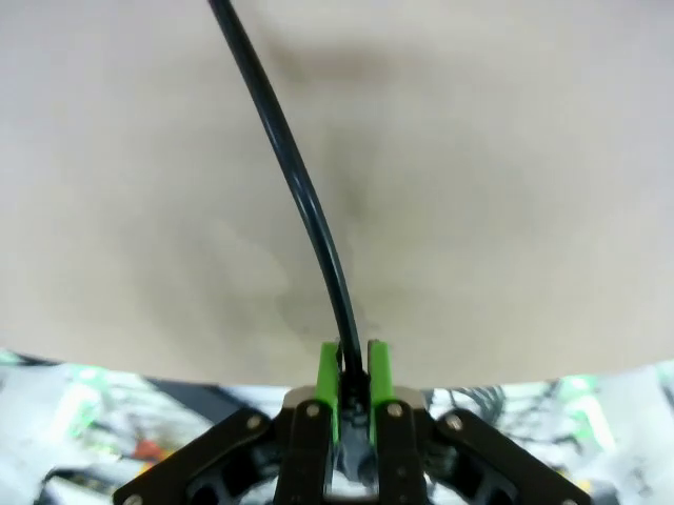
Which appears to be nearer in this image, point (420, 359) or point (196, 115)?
point (196, 115)

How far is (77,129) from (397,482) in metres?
0.19

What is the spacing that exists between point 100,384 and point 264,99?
0.49 m

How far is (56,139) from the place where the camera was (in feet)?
0.47

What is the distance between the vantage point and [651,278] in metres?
0.17

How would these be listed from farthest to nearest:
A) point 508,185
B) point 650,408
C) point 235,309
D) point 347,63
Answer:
point 650,408, point 235,309, point 508,185, point 347,63

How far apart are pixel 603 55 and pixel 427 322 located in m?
0.16

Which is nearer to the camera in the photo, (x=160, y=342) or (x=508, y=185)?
(x=508, y=185)

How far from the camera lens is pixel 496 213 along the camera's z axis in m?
0.16

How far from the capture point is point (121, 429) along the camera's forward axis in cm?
44.5

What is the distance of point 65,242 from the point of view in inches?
6.62

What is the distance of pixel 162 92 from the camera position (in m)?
0.14

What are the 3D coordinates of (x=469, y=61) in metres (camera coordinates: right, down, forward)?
(0.051, -0.078, 0.128)

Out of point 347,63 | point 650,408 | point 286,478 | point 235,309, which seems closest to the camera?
point 286,478

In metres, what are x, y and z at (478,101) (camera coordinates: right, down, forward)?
(0.056, -0.064, 0.136)

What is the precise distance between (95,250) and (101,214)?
0.89 inches

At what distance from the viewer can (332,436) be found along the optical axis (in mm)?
93

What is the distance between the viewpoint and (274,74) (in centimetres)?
13.3

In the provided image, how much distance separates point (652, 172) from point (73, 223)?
0.984 feet

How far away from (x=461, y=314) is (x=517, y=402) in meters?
0.34

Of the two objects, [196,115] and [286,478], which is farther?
[196,115]

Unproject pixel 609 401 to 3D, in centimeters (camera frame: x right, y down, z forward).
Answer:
(34.6, 17.9, 37.3)

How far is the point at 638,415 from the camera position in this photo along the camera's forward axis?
33.8cm
